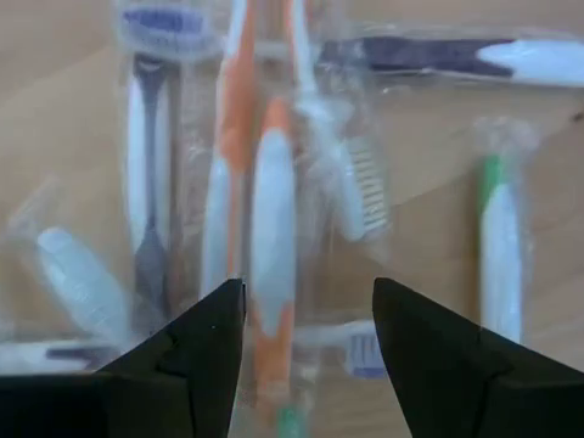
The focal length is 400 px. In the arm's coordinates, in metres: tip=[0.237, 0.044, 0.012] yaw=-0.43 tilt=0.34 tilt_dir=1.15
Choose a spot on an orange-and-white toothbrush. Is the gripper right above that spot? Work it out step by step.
Orange-and-white toothbrush: pixel (273, 231)
Going straight down, the gripper lands at: (300, 279)
Gap right in the image ≈ -0.009 m
Gap up in the image ≈ 0.016 m
Image right, in the arm's axes = (cos(yaw), sin(yaw)) = (cos(-0.43), sin(-0.43)) = (0.909, -0.417)
Image up, in the arm's axes = (-sin(yaw), cos(yaw)) = (0.417, 0.909)
Move = gap right × image right + gap up × image up = -0.009 × (0.909, -0.417) + 0.016 × (0.417, 0.909) = (-0.002, 0.018) m
Target = tip + move = (0.237, 0.044) + (-0.002, 0.018) = (0.235, 0.062) m
Distance to move = √((-0.002)² + 0.018²) = 0.018 m
Lined up (within 0.02 m)? 0.018 < 0.02, so yes
